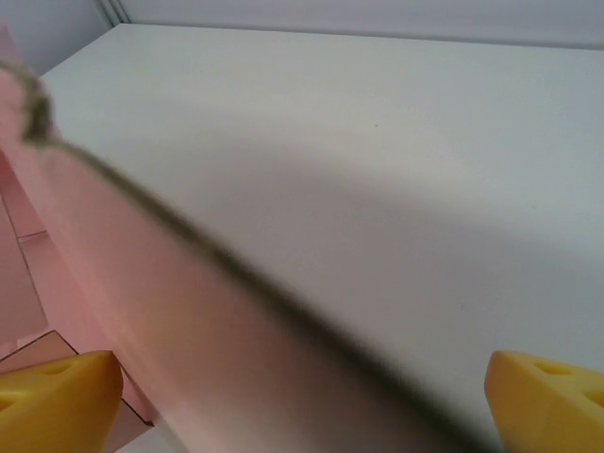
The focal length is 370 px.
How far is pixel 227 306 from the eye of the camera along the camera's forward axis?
0.894 ft

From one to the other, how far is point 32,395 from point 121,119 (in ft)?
1.590

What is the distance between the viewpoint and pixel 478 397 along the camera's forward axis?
0.675ft

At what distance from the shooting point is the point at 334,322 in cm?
25.0

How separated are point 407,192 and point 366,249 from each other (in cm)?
6.5

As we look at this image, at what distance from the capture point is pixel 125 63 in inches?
23.16

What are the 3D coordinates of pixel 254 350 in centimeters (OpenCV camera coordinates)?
(-3.3, 8.4, 24.7)

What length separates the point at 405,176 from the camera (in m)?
0.319

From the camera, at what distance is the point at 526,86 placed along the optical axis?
36.0 cm

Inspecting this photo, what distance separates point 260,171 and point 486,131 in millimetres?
213

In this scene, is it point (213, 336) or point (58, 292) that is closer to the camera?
point (213, 336)

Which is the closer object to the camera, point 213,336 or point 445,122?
point 213,336

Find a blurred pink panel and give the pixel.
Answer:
[142, 302]

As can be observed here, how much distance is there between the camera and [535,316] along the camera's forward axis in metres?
0.226

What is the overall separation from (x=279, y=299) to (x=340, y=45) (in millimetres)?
369

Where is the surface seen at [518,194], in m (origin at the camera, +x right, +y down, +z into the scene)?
(0.167, -0.024, 0.284)

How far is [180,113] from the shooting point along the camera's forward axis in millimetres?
457

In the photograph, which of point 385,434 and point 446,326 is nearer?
point 385,434
